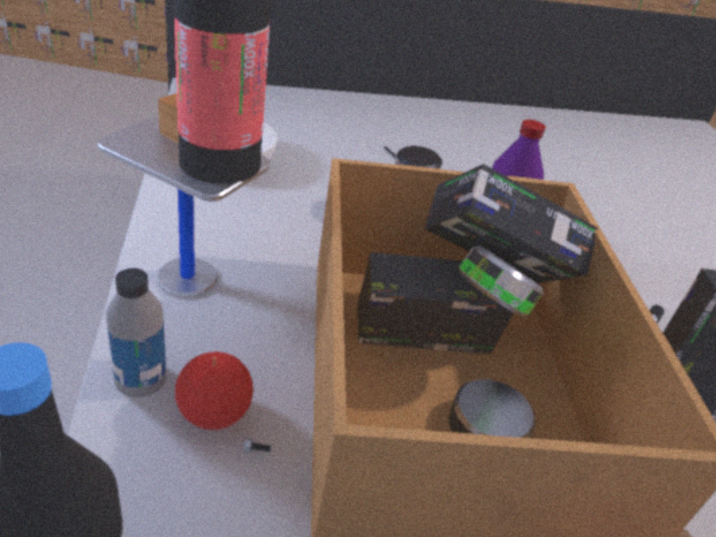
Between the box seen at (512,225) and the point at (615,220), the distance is 49.7 cm.
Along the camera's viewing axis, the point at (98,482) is 35.3 cm out.
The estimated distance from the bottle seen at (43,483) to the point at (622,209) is 102.6 cm.
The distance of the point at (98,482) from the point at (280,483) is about 27.1 cm.
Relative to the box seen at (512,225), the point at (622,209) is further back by 44.8 cm.
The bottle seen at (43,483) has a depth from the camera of 32.1 cm.
